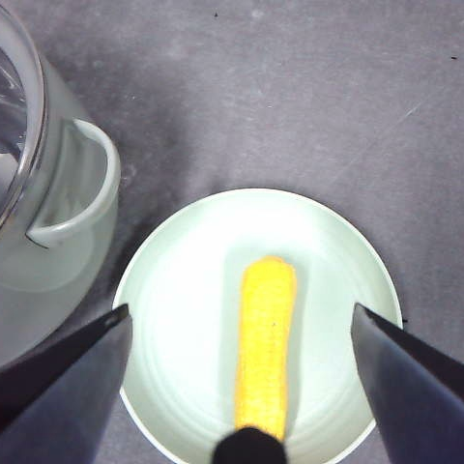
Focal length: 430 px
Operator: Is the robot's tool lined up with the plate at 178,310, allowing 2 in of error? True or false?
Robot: false
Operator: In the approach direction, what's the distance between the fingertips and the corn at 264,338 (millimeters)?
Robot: 123 mm
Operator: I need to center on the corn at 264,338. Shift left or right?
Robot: right
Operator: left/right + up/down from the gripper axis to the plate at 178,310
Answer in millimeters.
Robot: 48 mm left, 102 mm down
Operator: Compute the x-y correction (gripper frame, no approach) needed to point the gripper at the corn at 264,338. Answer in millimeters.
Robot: 14 mm right, 95 mm down
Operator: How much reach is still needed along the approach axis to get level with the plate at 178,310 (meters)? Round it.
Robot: 0.17 m
